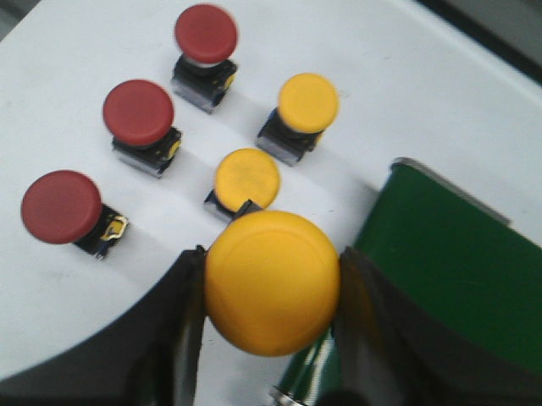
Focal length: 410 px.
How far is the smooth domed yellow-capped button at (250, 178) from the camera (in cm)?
23.6
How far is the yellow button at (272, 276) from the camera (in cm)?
11.4
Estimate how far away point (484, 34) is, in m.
0.382
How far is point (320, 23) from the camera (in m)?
0.355
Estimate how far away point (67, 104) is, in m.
0.299
